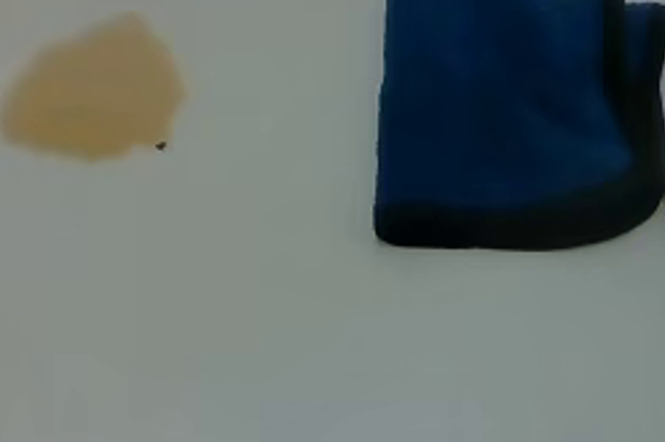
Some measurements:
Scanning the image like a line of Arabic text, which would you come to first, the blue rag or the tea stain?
the blue rag
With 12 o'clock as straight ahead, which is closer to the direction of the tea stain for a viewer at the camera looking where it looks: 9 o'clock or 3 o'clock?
9 o'clock
